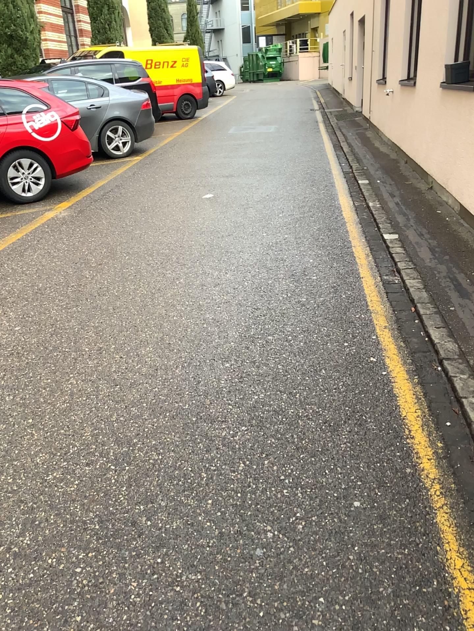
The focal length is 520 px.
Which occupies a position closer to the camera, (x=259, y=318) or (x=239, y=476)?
(x=239, y=476)

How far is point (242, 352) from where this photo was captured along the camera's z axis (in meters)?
2.98

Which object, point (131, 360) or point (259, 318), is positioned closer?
point (131, 360)

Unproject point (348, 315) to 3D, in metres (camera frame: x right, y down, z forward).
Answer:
(0.72, 0.04, 3.35)

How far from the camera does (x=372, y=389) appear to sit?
260 cm

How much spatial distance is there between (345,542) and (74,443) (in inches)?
47.8

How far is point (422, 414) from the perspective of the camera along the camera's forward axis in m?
2.40

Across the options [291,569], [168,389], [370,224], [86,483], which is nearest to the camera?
[291,569]

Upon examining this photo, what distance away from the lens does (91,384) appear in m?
2.72

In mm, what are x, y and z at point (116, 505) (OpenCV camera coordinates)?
(-449, 738, 1967)

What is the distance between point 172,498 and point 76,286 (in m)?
2.34

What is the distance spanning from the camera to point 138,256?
4.47m

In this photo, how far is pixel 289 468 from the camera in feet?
6.96

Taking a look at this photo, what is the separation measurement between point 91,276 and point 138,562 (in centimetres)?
273

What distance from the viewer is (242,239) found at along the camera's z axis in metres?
4.80

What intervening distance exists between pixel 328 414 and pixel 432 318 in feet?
3.86

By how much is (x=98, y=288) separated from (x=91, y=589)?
99.0 inches

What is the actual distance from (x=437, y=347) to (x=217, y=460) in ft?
4.86

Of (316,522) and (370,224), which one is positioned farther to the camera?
(370,224)

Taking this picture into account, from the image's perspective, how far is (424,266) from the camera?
3.93 m

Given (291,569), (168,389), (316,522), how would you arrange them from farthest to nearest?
(168,389) → (316,522) → (291,569)

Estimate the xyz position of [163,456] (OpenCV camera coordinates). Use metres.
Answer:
(-0.31, 0.62, 2.21)

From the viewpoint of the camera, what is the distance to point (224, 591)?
1.64 metres
